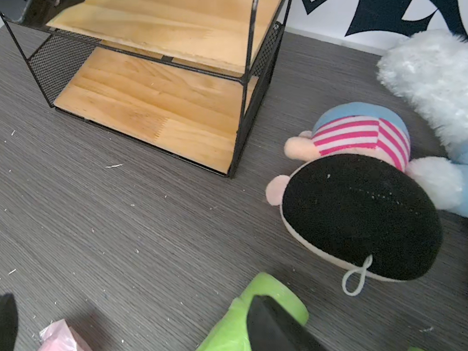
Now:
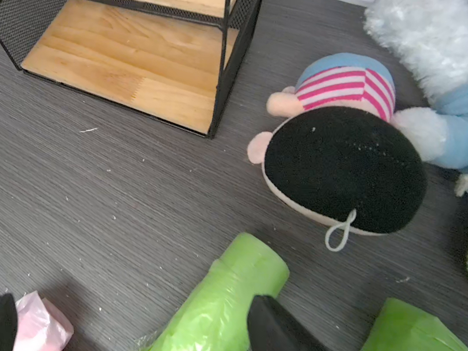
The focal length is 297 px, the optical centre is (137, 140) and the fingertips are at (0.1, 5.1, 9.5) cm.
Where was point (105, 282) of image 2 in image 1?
[128, 314]
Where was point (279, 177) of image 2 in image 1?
[296, 220]
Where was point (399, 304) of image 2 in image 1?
out of view
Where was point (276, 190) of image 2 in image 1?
[293, 232]
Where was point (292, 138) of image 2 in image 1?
[308, 183]
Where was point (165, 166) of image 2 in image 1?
[187, 203]
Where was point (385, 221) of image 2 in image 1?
[402, 268]
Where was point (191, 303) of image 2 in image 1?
[211, 340]
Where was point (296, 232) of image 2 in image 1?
[315, 274]
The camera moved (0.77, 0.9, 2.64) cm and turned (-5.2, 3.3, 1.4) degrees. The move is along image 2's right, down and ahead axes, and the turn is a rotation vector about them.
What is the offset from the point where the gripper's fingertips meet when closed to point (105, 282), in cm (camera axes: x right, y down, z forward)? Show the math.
Match in image 1: (128, 314)
Lens distortion: small
Corrected for the turn = (128, 314) rotated by (5.2, -3.3, -1.4) degrees = (115, 280)
Parallax in x = 115 - 105 = 10 px
Pixels from centre = 115 - 137 = -22 px
Depth = (focal length * move right - pixels from centre * move ahead) / parallax = (297 * 0.77 - (-22) * 2.64) / 10 = (228.69 - (-58.08)) / 10 = 286.77 / 10 = 28.7 cm
Right of the camera: about -3.1 cm
Down from the camera: about 12.8 cm
Offset = (right, down, depth) - fingertips = (-3.1, 12.8, 28.7) - (0.1, 5.1, 9.5) = (-3.2, 7.7, 19.2) cm
Between the fingers? no
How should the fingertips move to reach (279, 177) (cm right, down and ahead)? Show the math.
Match in image 1: (296, 220)
Lens distortion: small
Corrected for the turn = (296, 220) rotated by (5.2, -3.3, -1.4) degrees = (273, 186)
Parallax in y = 186 - 177 = 9 px, too small to triangulate
Depth: about 25.1 cm
Right of the camera: about 12.1 cm
Down from the camera: about 3.0 cm
Offset = (right, down, depth) - fingertips = (12.1, 3.0, 25.1) - (0.1, 5.1, 9.5) = (12.0, -2.1, 15.6) cm
Between the fingers? no
